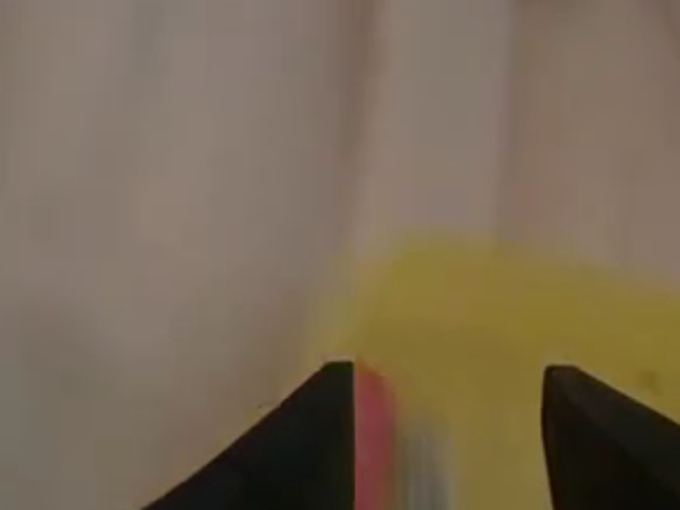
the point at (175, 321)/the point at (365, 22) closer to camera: point at (175, 321)
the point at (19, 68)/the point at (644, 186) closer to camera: point at (19, 68)
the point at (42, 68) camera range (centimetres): 21.4
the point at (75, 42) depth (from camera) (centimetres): 21.8
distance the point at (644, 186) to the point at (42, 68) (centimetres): 19.9
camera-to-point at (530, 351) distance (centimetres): 23.7
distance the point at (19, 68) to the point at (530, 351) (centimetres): 17.1
